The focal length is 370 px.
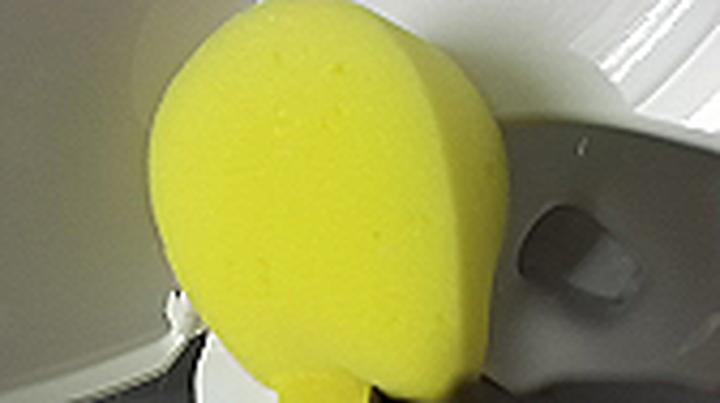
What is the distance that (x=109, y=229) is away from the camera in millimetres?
217

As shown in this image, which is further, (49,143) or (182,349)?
(182,349)

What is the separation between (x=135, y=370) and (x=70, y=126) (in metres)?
0.167

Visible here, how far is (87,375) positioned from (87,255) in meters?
0.090

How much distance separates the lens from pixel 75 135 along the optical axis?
0.618ft

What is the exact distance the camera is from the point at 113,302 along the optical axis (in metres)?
0.238

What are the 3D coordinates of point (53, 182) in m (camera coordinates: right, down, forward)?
(-0.154, -0.012, 0.194)

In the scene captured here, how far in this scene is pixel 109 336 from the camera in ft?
0.807

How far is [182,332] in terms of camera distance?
252mm

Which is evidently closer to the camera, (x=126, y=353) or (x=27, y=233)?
(x=27, y=233)

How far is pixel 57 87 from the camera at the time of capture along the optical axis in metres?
0.177

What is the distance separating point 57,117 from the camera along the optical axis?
0.599 ft

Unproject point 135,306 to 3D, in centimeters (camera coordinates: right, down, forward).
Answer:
(-14.1, 6.7, 24.5)

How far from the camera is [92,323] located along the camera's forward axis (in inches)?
9.35

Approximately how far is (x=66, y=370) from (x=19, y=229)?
105mm

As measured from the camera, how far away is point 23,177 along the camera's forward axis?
0.616 ft

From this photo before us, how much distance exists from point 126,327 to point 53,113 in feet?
0.472

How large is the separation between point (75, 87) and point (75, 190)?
0.055 metres

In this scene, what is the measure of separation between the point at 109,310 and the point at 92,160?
10.2 cm

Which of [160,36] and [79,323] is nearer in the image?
[160,36]

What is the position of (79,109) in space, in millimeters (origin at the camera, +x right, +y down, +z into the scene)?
(-134, -48, 185)
